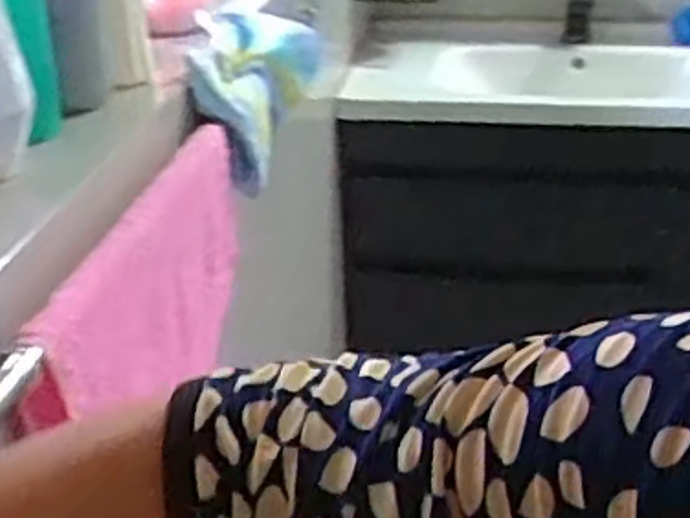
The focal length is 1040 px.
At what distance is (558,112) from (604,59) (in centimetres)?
32.9

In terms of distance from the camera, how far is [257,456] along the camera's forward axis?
0.350 m

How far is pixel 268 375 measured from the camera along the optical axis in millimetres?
378

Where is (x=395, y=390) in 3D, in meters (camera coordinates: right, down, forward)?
(0.016, 0.042, 0.337)

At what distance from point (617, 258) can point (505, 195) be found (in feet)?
0.728

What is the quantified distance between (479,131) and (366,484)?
1380 millimetres

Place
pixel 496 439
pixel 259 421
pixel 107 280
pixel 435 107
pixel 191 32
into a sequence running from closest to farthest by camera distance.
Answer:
pixel 496 439 < pixel 259 421 < pixel 107 280 < pixel 191 32 < pixel 435 107

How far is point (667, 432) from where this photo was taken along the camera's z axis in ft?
0.793

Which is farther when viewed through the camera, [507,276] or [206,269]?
[507,276]

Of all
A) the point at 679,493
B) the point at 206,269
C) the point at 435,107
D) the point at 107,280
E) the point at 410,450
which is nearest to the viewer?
the point at 679,493

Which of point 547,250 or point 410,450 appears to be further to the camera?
point 547,250

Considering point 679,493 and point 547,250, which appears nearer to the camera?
point 679,493

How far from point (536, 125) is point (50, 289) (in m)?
1.162

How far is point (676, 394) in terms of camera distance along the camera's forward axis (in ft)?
0.809

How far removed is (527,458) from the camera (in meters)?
0.274

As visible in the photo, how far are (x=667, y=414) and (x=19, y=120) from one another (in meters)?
0.562

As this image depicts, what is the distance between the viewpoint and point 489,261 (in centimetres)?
169.9

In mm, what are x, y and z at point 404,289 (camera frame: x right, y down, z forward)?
(98, 50, 1711)

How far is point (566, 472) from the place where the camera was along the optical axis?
0.262 m

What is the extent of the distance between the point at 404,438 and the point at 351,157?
1.338m

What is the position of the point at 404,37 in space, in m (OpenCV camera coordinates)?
(0.110, -0.409, 1.932)

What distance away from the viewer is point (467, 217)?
167.6 cm

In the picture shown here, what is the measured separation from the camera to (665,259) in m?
1.682
